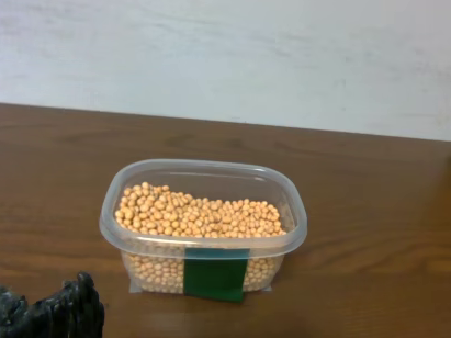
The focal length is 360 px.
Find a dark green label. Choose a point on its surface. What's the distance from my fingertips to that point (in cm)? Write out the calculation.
Where the fingertips would meet: pixel (271, 315), depth ≈ 9.5 cm
Dark green label: pixel (213, 280), depth ≈ 27.8 cm
Ahead = object depth − fingertip depth = 27.8 − 9.5 = 18.3 cm
Right of the fingertips ≈ -4.6 cm
Down from the fingertips ≈ 4.0 cm
Distance = √(ahead² + right² + down²) = √(18.3² + (-4.6)² + 4.0²) = 19.3 cm
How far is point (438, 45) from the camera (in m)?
0.605
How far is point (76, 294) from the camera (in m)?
0.088
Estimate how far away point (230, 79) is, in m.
0.576
